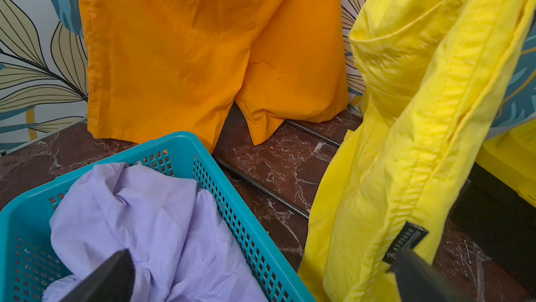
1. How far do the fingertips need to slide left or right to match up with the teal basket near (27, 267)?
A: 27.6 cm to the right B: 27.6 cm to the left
B: 27.6 cm to the left
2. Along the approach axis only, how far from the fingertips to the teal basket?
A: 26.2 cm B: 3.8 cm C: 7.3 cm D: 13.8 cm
D: 13.8 cm
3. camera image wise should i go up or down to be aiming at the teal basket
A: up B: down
B: down
